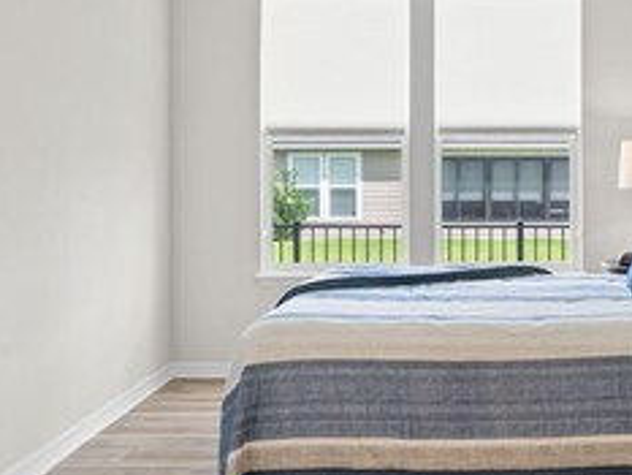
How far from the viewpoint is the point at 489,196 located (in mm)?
5404

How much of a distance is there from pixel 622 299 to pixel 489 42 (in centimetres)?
267

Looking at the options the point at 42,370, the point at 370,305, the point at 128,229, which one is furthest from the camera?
the point at 128,229

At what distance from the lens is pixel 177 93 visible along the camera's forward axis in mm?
5519

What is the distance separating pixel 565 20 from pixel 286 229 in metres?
2.18

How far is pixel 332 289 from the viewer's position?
11.3ft

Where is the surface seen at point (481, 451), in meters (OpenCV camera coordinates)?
(0.49, 0.62, 2.52)

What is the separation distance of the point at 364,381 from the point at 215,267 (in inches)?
121

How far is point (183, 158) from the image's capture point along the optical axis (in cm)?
554

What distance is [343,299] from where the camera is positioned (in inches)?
124

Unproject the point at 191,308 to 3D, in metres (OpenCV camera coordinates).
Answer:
(-0.75, 0.43, 5.55)

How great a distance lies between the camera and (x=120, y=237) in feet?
15.3

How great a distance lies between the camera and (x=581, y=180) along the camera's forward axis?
5.30 meters

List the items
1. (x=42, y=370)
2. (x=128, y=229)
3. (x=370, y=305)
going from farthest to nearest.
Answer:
(x=128, y=229) > (x=42, y=370) > (x=370, y=305)

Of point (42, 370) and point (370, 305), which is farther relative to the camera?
point (42, 370)

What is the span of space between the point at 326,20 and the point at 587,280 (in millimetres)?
2623

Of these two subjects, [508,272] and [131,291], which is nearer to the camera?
[508,272]

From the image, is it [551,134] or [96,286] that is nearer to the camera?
[96,286]

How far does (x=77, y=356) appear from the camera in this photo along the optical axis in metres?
4.07

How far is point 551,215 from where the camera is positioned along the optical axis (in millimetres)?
5377

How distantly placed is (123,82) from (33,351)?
1631 mm

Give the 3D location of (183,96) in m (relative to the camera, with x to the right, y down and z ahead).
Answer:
(-0.79, -0.87, 5.52)

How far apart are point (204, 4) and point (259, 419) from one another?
11.6ft
